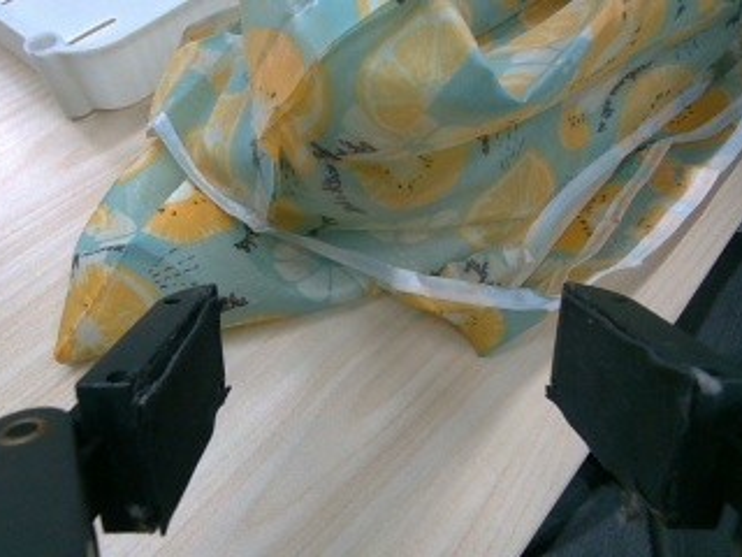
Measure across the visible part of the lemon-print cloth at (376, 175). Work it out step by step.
True size: about 25.7 cm
Opposite edges: (117, 181), (725, 168)
Size in pixels = sqrt((725 - 117)^2 + (181 - 168)^2) = 608 px
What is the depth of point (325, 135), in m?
0.12
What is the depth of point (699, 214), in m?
0.22
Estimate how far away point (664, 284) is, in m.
0.20
